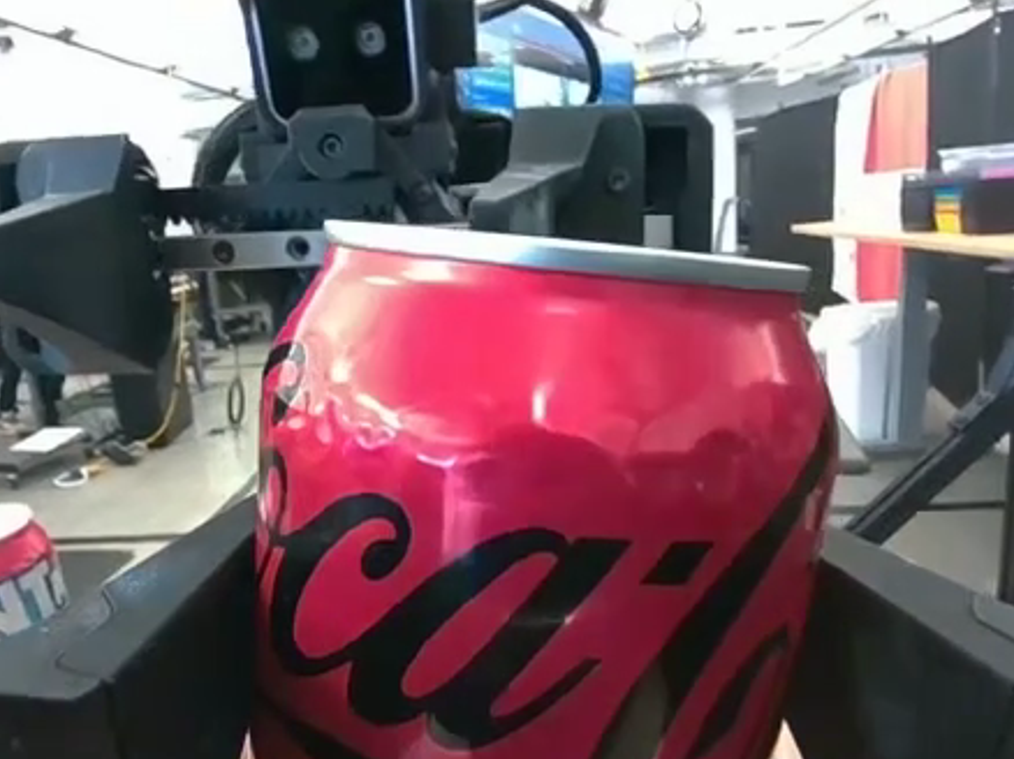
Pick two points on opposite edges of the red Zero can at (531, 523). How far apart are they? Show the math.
Real size ~ 5.8 cm
Endpoints: (261, 512), (821, 536)
Apparent size = sqrt((821 - 261)**2 + (536 - 512)**2) = 561 px
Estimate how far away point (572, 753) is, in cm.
7.1
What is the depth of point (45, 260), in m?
0.147
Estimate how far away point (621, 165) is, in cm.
16.6
